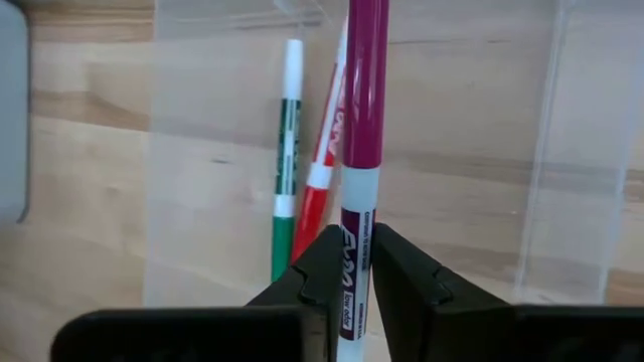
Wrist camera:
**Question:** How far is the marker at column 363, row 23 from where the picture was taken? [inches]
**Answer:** 3.3 inches.

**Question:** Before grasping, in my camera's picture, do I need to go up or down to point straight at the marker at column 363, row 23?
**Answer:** Up.

